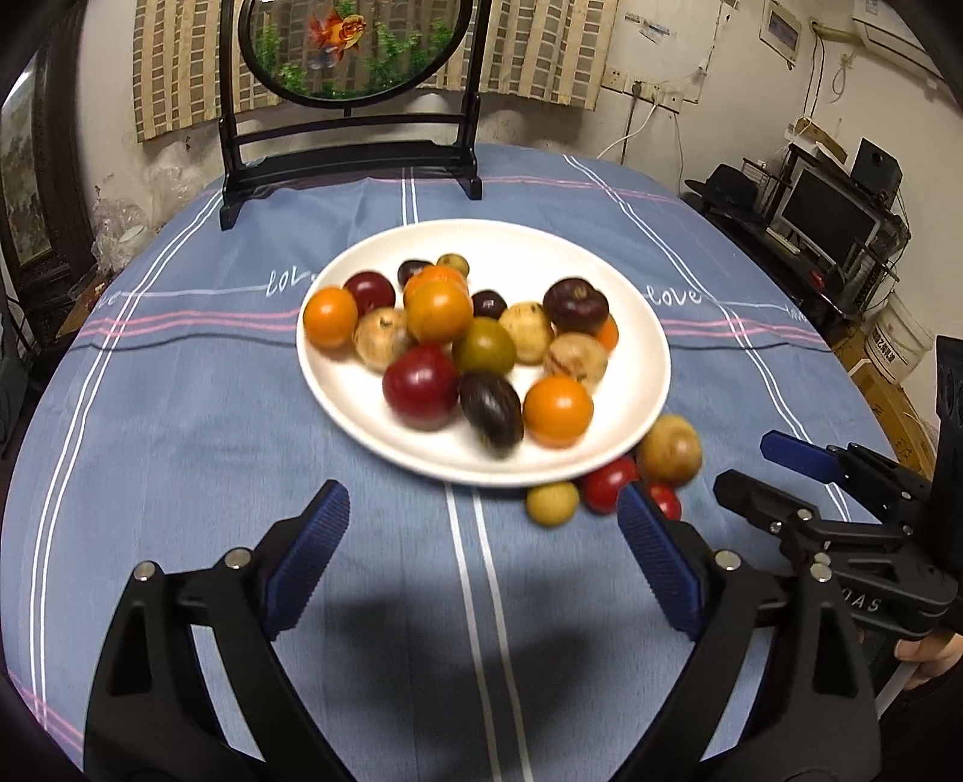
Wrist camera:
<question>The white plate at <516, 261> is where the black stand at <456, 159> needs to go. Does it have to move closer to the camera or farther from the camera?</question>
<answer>closer</answer>
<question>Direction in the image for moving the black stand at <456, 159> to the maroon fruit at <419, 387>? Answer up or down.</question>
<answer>down</answer>
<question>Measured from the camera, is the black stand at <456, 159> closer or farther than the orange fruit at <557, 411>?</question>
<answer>farther</answer>
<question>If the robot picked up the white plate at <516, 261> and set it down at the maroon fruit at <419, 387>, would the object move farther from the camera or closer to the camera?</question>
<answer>closer</answer>
